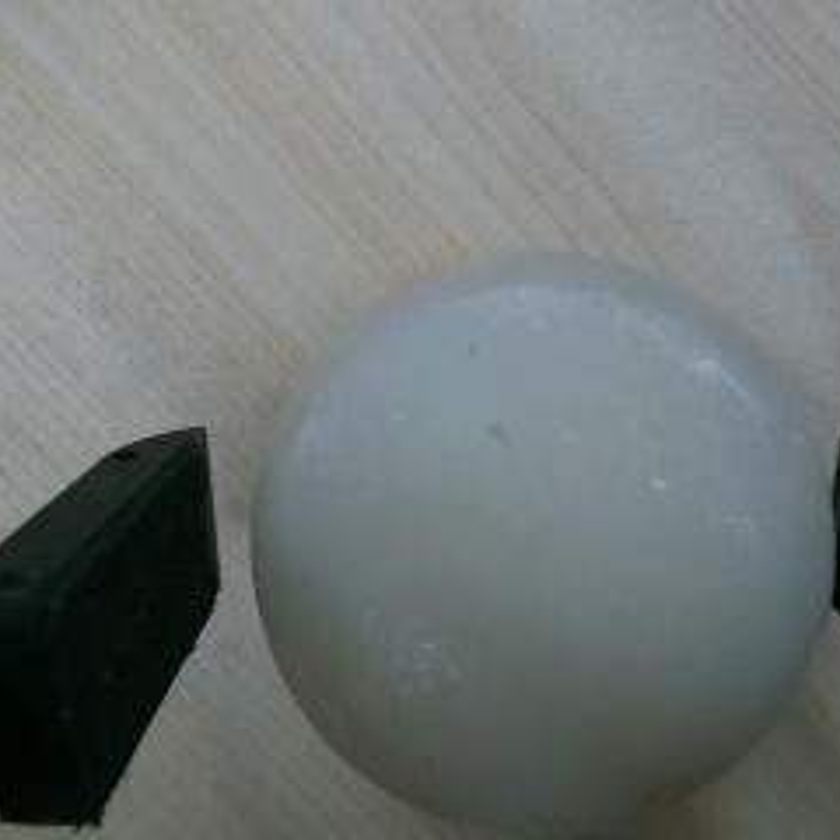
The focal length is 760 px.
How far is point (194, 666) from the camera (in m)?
0.119
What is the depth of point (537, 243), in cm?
11.3
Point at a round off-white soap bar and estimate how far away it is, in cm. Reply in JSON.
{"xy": [544, 498], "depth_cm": 7.5}
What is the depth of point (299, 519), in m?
0.079
